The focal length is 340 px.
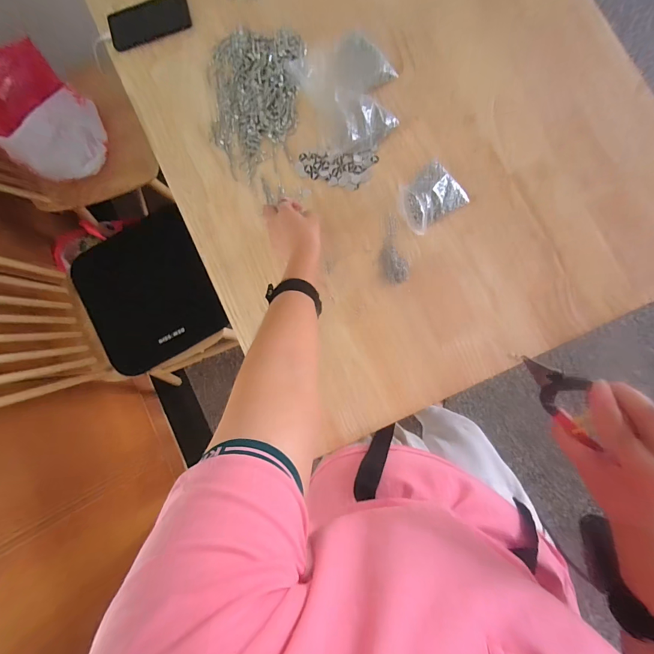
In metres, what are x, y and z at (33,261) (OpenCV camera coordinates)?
(-0.924, -0.205, 1.064)

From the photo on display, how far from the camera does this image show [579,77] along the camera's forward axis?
1.850 ft

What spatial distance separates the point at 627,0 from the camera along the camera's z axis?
4.316 feet

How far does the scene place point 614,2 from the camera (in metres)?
1.319

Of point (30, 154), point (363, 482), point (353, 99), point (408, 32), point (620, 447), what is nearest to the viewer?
point (620, 447)

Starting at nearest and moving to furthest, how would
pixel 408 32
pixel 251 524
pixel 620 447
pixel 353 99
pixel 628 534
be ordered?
pixel 251 524 < pixel 620 447 < pixel 628 534 < pixel 353 99 < pixel 408 32

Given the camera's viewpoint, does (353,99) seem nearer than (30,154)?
Yes

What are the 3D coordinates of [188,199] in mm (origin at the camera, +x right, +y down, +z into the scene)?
(-249, -229, 607)

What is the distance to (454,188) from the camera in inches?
22.06

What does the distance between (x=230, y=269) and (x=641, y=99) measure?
74.0 cm

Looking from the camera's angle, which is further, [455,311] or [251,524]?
[455,311]

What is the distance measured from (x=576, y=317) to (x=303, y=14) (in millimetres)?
708

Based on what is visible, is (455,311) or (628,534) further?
(455,311)

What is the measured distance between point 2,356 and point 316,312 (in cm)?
81.1

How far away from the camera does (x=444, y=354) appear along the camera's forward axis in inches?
22.05

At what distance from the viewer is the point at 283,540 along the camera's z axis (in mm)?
194

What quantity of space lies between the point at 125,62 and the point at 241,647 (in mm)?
878

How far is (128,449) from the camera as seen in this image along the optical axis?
3.628 ft

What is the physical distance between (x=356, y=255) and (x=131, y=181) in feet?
2.668

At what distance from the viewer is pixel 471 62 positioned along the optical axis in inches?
22.90

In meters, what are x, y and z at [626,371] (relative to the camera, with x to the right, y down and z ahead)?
(1.001, 0.148, 1.130)

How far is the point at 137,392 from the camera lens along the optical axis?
123.3 cm

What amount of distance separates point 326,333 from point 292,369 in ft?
0.748
